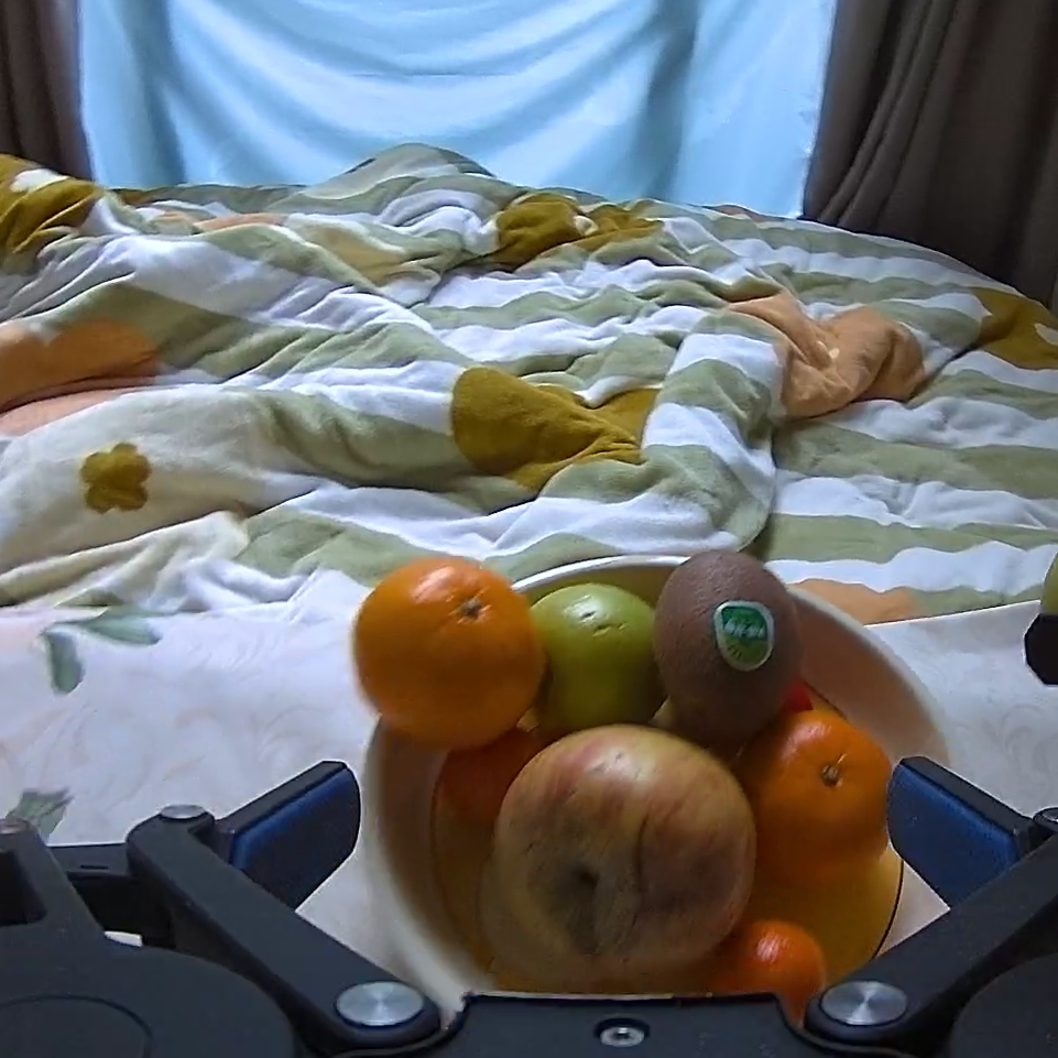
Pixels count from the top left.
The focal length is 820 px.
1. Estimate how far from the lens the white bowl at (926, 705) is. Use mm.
275 millimetres
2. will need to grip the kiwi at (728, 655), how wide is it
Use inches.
1.8 inches
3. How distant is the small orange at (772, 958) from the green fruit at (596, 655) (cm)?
10.8 centimetres
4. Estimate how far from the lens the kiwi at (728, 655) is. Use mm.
232 millimetres
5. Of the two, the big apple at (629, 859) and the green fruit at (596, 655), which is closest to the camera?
The big apple
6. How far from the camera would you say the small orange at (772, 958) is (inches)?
8.0 inches
